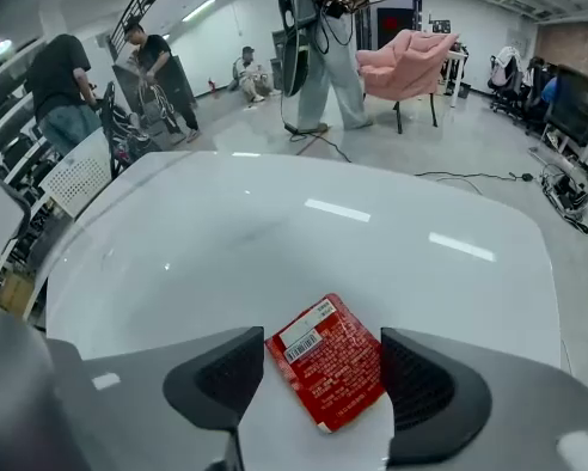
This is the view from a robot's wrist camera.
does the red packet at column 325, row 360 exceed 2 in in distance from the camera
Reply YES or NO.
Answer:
YES
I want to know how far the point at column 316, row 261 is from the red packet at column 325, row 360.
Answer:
I get 2.9 in.
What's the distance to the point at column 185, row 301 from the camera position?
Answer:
The point at column 185, row 301 sits about 5.7 in away.
